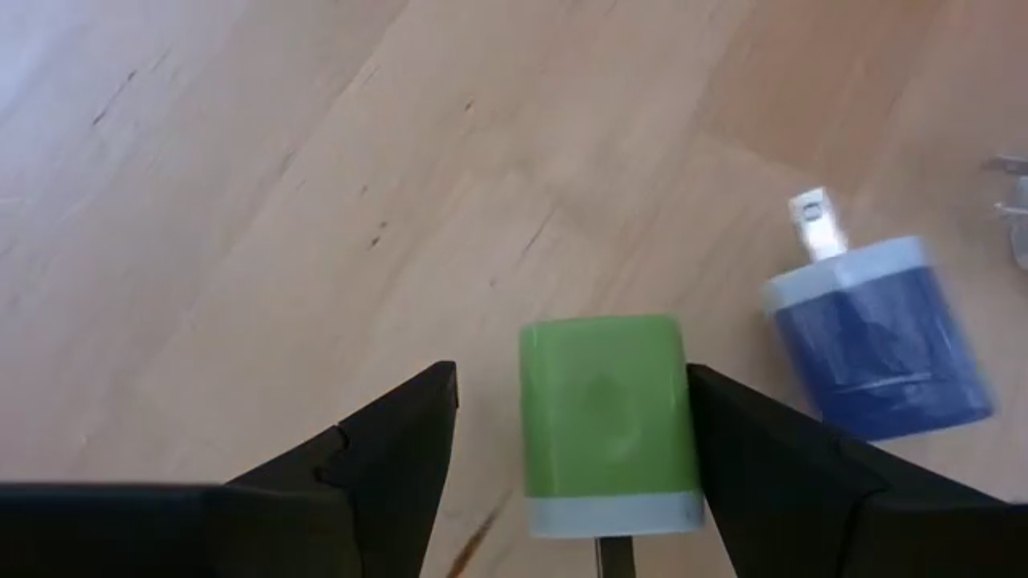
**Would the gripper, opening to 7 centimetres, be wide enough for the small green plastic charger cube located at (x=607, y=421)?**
Yes.

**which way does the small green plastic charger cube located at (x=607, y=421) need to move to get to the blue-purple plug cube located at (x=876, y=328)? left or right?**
right

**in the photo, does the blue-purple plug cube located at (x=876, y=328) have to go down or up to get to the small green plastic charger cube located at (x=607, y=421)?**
down

